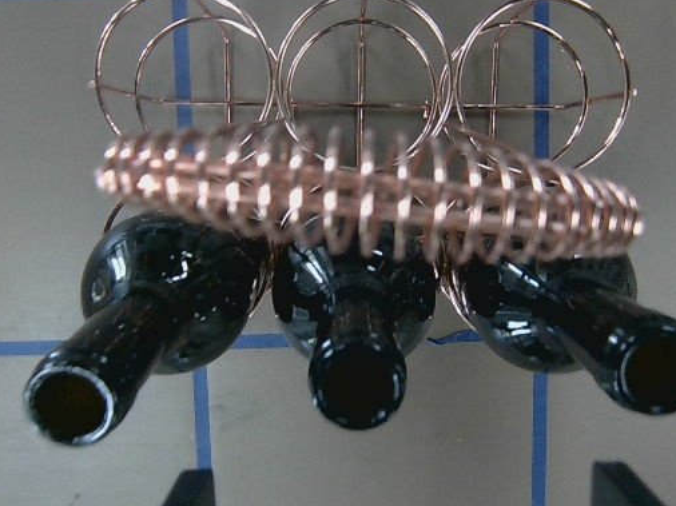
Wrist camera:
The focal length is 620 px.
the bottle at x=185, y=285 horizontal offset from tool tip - Left 7.6 cm
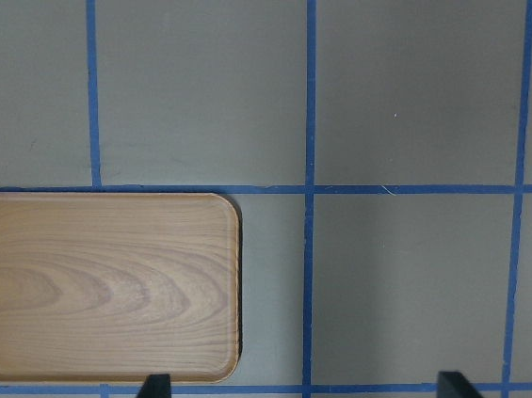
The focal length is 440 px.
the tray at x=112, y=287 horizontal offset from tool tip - Left 19.5 cm
